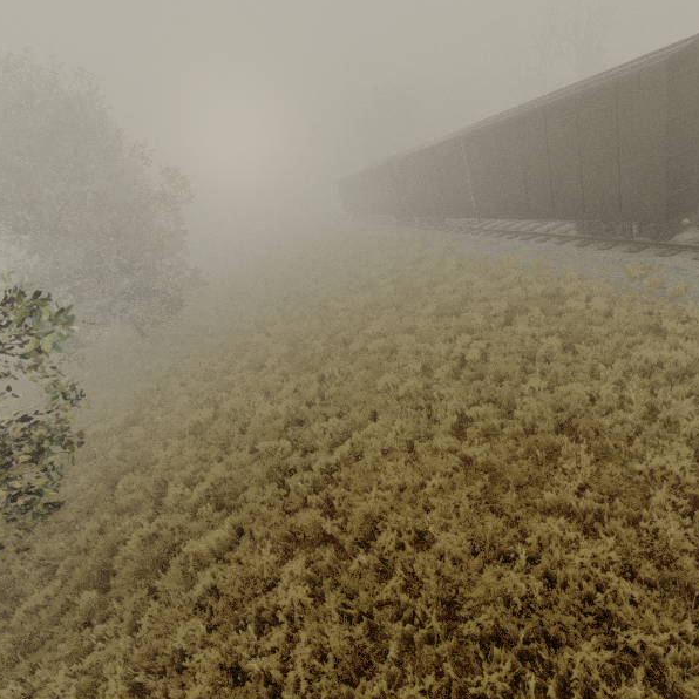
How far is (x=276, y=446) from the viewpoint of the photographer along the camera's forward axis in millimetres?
9494

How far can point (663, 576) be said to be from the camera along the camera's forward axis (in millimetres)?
4481

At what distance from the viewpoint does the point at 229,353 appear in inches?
657

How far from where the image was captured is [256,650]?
5.47 metres

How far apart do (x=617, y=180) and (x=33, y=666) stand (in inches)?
668

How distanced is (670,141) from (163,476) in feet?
49.8

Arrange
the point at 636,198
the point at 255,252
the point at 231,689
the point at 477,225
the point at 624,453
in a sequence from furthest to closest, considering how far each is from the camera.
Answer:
the point at 255,252 > the point at 477,225 > the point at 636,198 > the point at 624,453 > the point at 231,689

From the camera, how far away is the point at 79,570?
294 inches

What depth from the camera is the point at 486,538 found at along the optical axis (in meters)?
5.50

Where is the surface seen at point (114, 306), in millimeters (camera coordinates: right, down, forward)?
(-14036, -2538, 22812)

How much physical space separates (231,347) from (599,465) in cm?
1459

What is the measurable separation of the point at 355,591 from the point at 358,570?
31 cm

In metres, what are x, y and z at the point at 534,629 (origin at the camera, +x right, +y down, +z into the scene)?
(2.18, 3.30, 4.34)

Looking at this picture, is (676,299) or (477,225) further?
(477,225)

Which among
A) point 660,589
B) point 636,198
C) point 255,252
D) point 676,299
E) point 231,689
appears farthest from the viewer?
point 255,252

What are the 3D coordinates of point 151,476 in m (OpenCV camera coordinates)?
(-5.07, 3.28, 9.74)

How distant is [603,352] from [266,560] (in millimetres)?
7985

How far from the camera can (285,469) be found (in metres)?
8.79

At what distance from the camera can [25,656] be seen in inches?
272

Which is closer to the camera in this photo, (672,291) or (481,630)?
(481,630)

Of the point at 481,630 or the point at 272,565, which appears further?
the point at 272,565

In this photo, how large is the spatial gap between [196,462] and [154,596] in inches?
137
